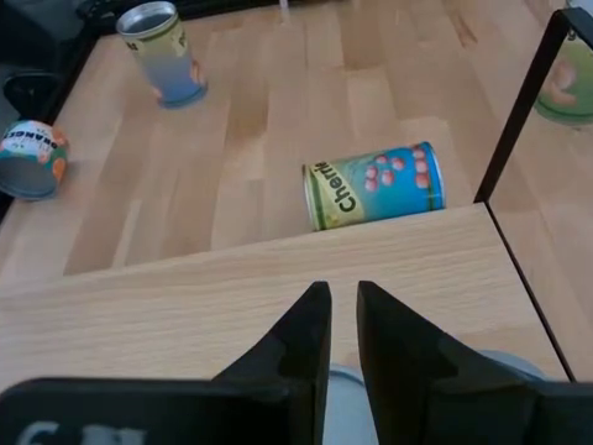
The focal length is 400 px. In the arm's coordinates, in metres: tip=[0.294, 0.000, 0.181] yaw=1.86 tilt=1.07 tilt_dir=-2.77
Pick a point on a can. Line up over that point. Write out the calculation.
Can: at (383, 184)
Where the gripper would land: (356, 400)
Offset right in the picture ≈ 0.032 m
Offset up in the picture ≈ 0.155 m
Picture right, in the arm's axes = (cos(yaw), sin(yaw)) = (cos(1.86), sin(1.86)) = (-0.285, 0.958)
Picture up, in the arm's axes = (-sin(yaw), cos(yaw)) = (-0.958, -0.285)
Move = offset right * picture right + offset up * picture up = 0.032 * (-0.285, 0.958) + 0.155 * (-0.958, -0.285) = (-0.158, -0.014) m
Target = tip + move = (0.294, 0.000) + (-0.158, -0.014) = (0.136, -0.014) m
Distance to move = sqrt((-0.158)^2 + (-0.014)^2) = 0.159 m
Already lined up (within 0.02 m)? 0.159 >= 0.02, so no
